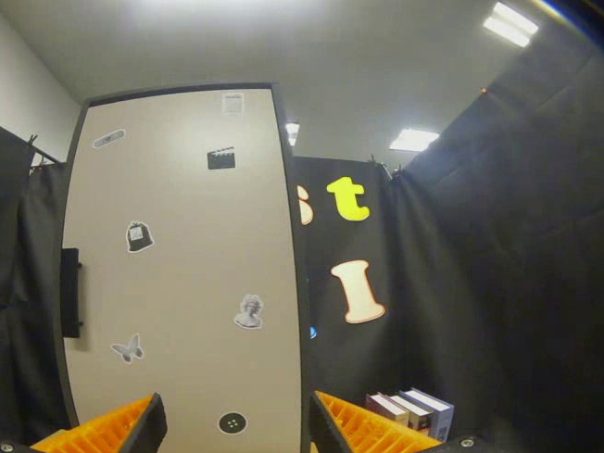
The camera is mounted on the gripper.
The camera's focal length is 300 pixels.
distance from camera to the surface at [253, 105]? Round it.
I'd estimate 46 cm.
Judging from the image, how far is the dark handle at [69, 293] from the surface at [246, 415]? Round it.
Just about 31 cm.
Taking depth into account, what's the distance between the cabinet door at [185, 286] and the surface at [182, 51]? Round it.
Close to 230 cm.
